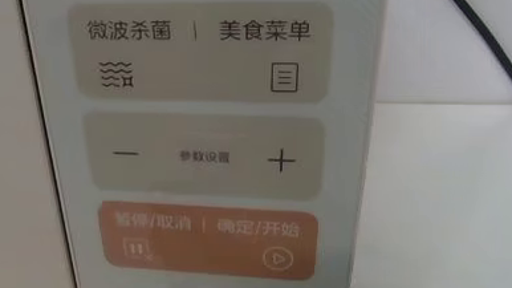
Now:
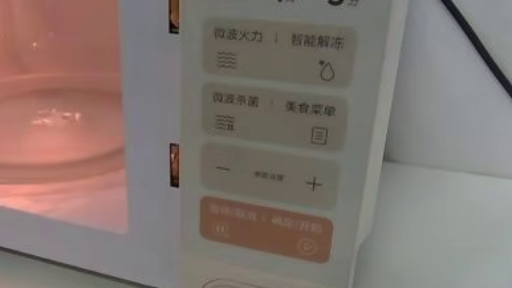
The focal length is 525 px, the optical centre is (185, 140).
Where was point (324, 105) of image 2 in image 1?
[289, 21]
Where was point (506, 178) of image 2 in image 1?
[460, 104]
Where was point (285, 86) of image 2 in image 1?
out of view
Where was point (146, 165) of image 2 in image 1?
out of view
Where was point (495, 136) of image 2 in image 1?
[445, 57]
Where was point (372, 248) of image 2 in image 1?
hidden
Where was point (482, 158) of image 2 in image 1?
[432, 85]
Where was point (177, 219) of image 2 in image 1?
[66, 242]
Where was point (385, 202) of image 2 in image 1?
hidden
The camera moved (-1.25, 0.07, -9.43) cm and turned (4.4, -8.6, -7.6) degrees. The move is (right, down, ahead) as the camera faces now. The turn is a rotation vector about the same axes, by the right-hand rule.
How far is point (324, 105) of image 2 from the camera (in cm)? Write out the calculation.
Same point in image 1: (289, 21)
Lens distortion: small
Corrected for the turn = (289, 21) rotated by (-4.4, 8.6, 7.6) degrees = (385, 79)
Shift in x = 385 - 324 = 61 px
Pixels from centre = 385 - 185 = 200 px
Depth = (focal length · move right - pixels from centre · move ahead) / shift = (525 · (-1.25) - 200 · (-9.43)) / 61 = (-656.25 - (-1886)) / 61 = 1229.75 / 61 = 20.2 cm
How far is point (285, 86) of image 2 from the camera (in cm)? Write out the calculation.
Same point in image 1: out of view, so can't triangulate
Estimated depth ≈ 20.5 cm
